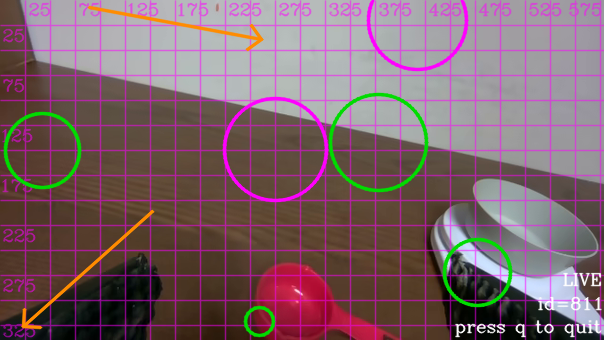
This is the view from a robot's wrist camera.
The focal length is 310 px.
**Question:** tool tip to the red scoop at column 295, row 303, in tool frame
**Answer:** 0.8 cm to the left, 14.7 cm down and 11.5 cm forward

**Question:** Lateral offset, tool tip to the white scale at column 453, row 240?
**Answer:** 16.1 cm to the right

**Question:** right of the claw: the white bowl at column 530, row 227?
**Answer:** yes

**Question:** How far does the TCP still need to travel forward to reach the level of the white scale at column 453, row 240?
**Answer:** about 19.3 cm

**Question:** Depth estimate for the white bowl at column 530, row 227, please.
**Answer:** about 35.9 cm

